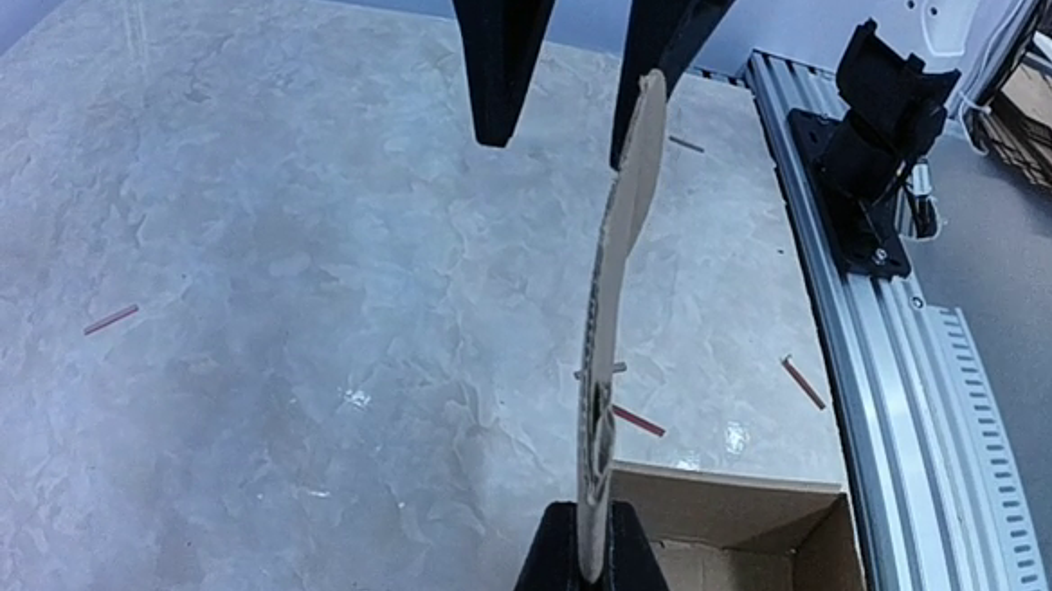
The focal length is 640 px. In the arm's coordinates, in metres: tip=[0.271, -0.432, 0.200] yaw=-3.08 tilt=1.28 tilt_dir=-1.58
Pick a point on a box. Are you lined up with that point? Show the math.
Box: pixel (759, 555)
Going straight down, the gripper lands: below the picture
Error right in the picture: about 0.128 m
Error up in the picture: about 0.048 m
Picture right, in the arm's axes = (cos(yaw), sin(yaw)) = (cos(-3.08), sin(-3.08)) = (-0.998, -0.062)
Picture up, in the arm's axes = (-sin(yaw), cos(yaw)) = (0.062, -0.998)
Move = error right * picture right + error up * picture up = 0.128 * (-0.998, -0.062) + 0.048 * (0.062, -0.998) = (-0.125, -0.056) m
Target = tip + move = (0.271, -0.432) + (-0.125, -0.056) = (0.146, -0.488) m
Length of the move = sqrt((-0.125)^2 + (-0.056)^2) = 0.137 m
Lined up (within 0.02 m)? 0.137 >= 0.02, so no
